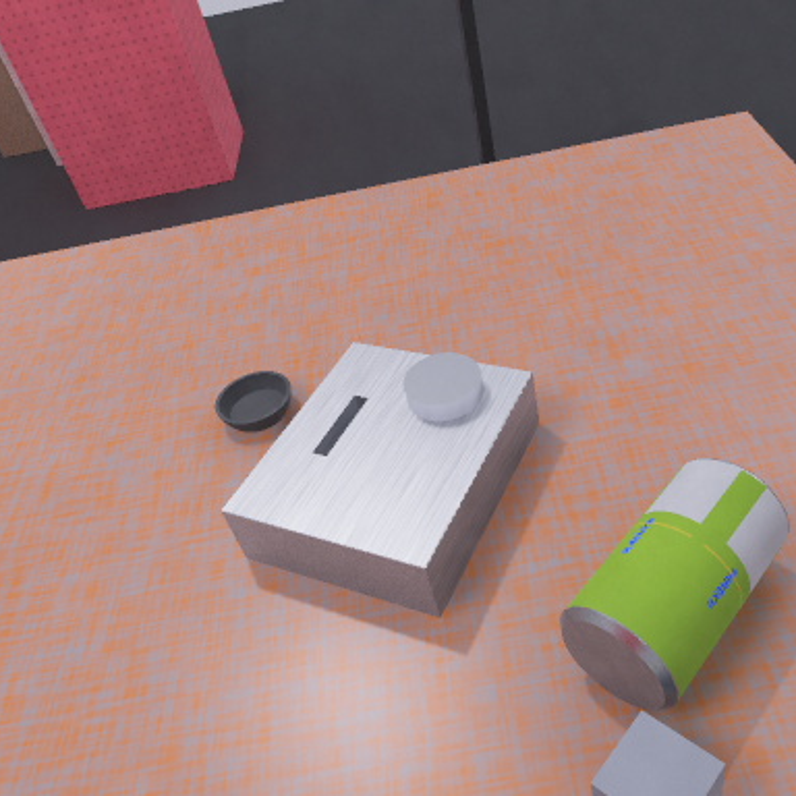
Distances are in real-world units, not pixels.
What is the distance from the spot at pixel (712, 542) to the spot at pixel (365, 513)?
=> ~19cm
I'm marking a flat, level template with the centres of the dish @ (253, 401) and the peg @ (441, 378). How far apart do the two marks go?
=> ~16cm
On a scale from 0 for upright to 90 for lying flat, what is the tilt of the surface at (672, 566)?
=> ~79 deg
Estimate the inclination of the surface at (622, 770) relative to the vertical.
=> ~90 deg
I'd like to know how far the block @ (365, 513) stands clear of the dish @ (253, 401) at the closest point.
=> ~4cm
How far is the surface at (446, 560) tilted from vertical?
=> ~0 deg
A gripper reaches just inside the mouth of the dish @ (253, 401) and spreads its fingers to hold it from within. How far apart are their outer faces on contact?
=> ~5cm
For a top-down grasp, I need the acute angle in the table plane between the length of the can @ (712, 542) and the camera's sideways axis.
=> ~46 deg
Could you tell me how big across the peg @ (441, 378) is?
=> ~5cm
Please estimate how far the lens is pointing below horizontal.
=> ~40 deg
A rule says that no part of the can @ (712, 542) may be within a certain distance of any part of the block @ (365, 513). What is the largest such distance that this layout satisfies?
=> ~7cm
